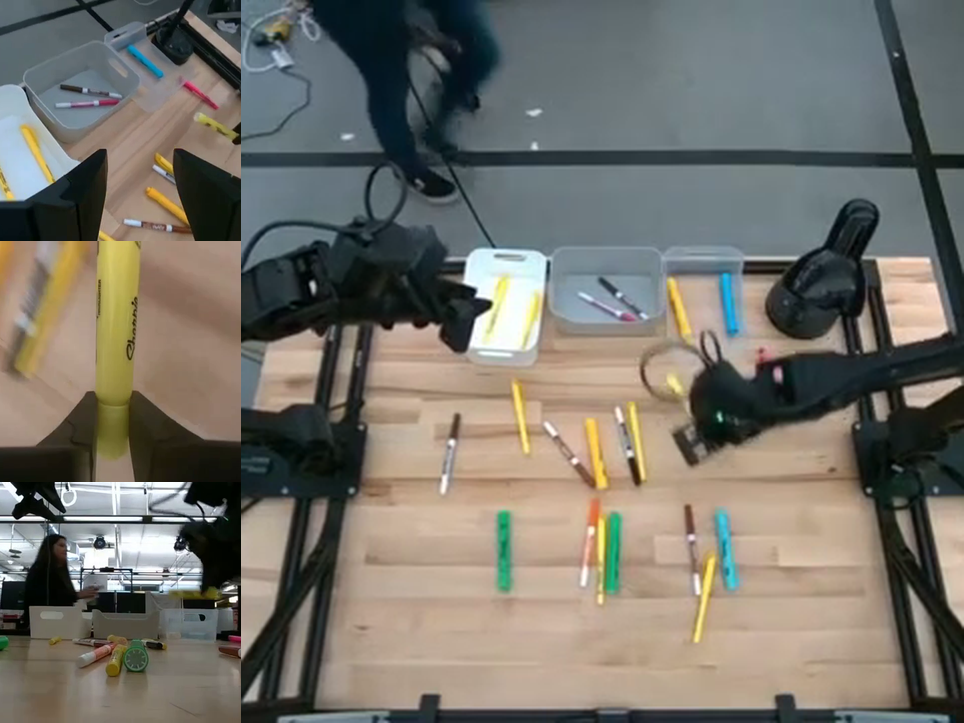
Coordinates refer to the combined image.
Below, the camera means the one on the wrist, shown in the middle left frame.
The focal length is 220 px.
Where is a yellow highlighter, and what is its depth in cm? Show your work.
Location: (115, 329)
Opposite edges: (96, 349), (134, 350)
Size in pixels = √((134 - 96)² + (350 - 349)²) = 38 px
Physical size ≈ 1.5 cm
Distance from the camera = focal length × physical size / size in pixels = 220 × 1.5 / 38 = 8.7 cm
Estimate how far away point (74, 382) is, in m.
0.209
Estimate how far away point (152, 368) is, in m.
0.189
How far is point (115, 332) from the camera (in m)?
0.086
